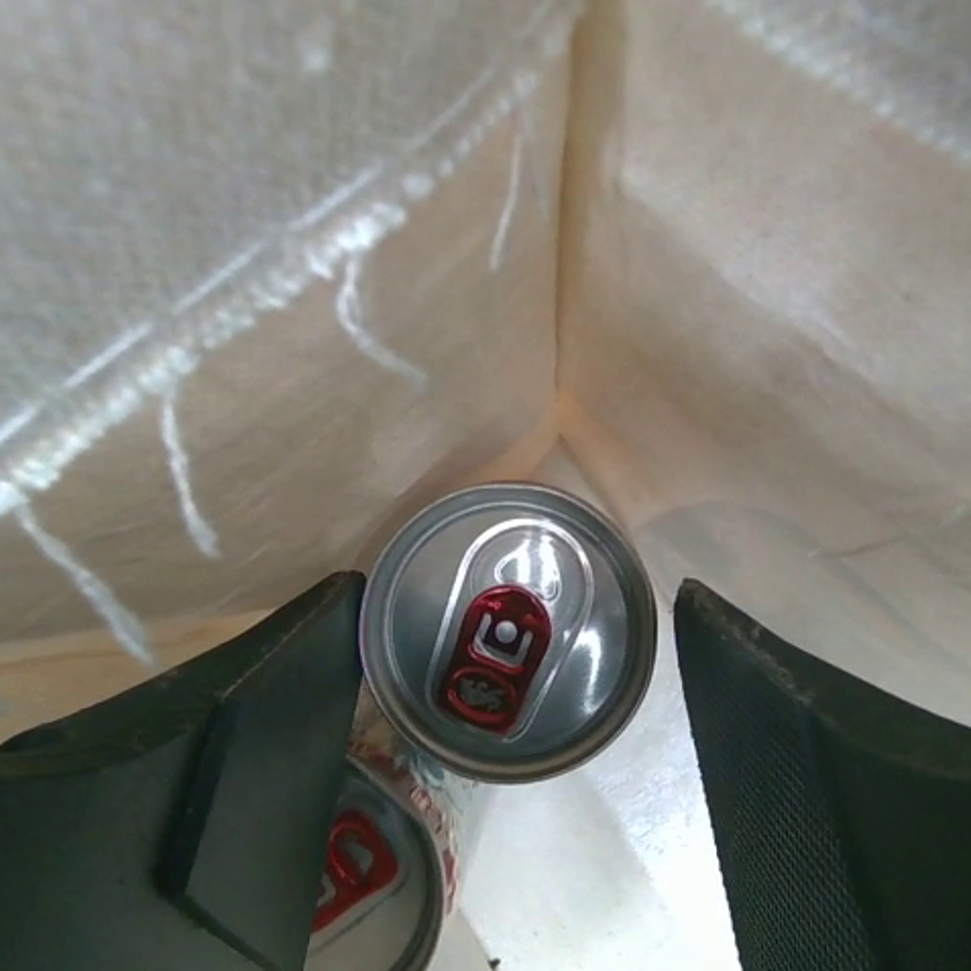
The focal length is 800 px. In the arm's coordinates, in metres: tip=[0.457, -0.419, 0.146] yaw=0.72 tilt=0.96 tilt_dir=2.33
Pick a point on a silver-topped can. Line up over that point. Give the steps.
Silver-topped can: pixel (509, 619)
Where the gripper would land: (516, 592)
Offset right in the picture ≈ -0.001 m
Offset up in the picture ≈ -0.004 m
Picture right, in the arm's axes = (cos(yaw), sin(yaw)) = (cos(0.72), sin(0.72)) = (0.752, 0.659)
Picture up, in the arm's axes = (-sin(yaw), cos(yaw)) = (-0.659, 0.752)
Move = offset right · picture right + offset up · picture up = -0.001 · (0.752, 0.659) + (-0.004) · (-0.659, 0.752) = (0.002, -0.004) m
Goal = tip + move = (0.457, -0.419) + (0.002, -0.004) = (0.459, -0.423) m
Length of the move = √(0.002² + (-0.004)²) = 0.004 m
Already lined up (within 0.02 m)? 0.004 < 0.02, so yes
